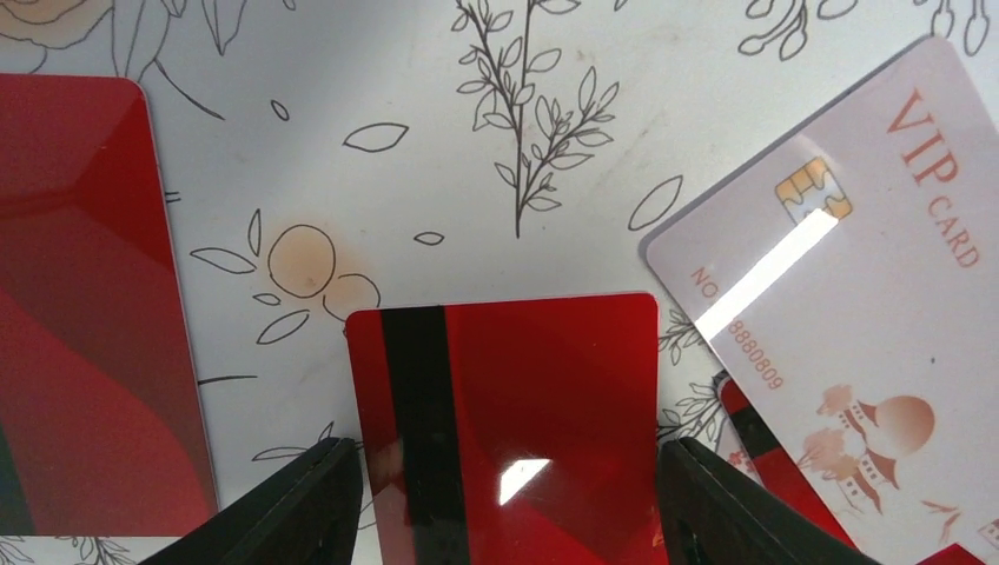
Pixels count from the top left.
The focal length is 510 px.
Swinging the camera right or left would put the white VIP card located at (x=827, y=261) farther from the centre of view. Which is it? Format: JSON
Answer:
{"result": "left"}
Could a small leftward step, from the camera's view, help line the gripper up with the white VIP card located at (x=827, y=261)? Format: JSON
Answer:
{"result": "no"}
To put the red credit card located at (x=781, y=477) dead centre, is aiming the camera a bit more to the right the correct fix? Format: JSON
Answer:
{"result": "yes"}
